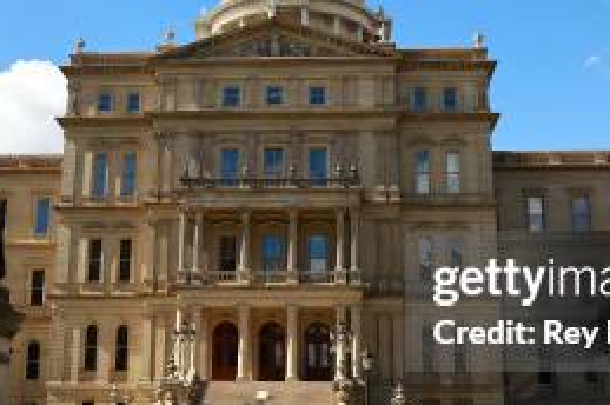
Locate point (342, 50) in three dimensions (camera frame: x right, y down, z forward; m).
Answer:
(2.38, -9.66, 63.94)

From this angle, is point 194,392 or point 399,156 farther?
point 399,156

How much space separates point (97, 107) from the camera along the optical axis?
66056mm

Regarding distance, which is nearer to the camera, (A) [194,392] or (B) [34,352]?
(A) [194,392]

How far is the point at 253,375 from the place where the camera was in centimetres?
5846

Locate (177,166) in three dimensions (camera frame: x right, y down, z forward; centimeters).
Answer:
(-790, -228, 6262)

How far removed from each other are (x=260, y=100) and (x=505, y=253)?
1910 cm

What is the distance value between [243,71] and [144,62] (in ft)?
23.1

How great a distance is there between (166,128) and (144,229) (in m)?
6.48

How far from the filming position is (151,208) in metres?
62.5

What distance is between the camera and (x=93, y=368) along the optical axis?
204ft

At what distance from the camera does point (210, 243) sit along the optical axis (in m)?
61.8

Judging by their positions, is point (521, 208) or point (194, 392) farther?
point (521, 208)

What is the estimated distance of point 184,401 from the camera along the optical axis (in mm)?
50977

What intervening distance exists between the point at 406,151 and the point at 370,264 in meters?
7.83

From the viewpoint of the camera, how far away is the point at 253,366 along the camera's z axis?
58518 millimetres

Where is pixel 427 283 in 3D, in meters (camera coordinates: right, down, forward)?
(7.33, 4.84, 61.49)

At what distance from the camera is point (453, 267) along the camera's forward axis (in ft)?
203

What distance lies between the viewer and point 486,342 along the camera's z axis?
61.4 m

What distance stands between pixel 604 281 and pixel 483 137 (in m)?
13.8

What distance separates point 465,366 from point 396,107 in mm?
16243
